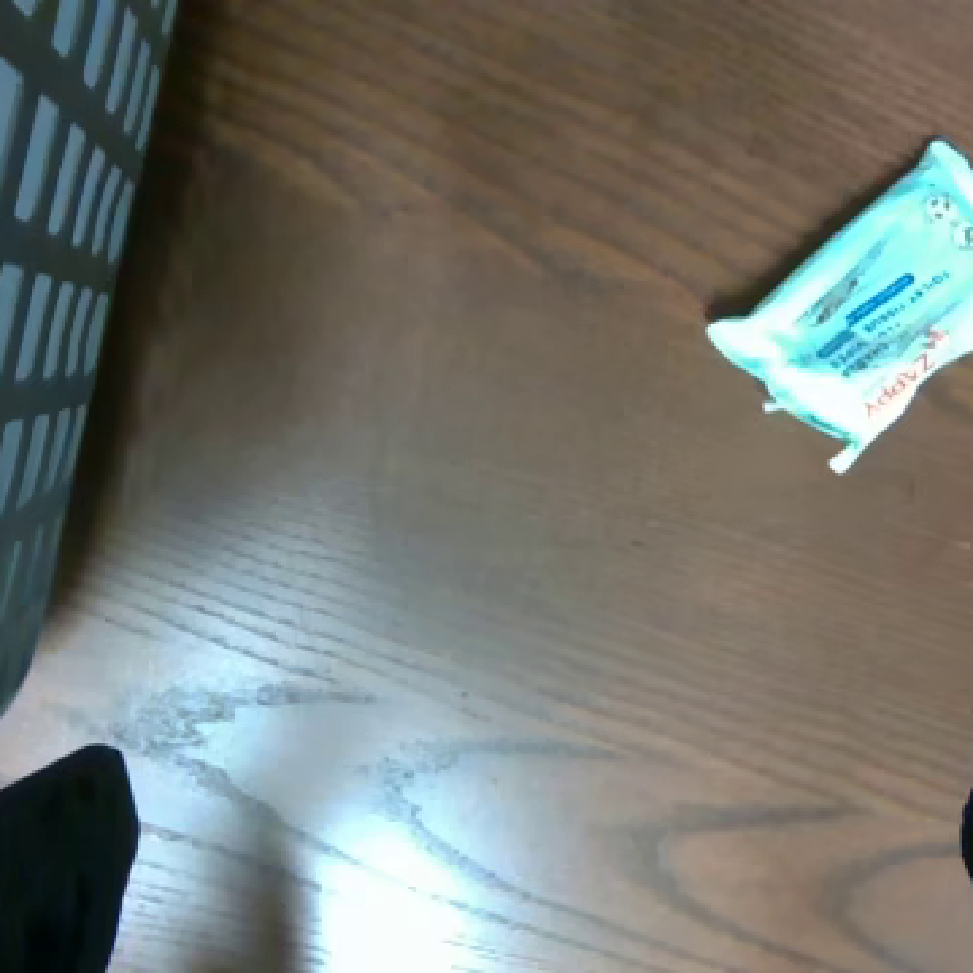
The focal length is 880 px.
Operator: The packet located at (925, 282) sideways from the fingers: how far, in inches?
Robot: From here, 5.8 inches to the right.
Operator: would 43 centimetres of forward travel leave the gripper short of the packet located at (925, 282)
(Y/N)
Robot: N
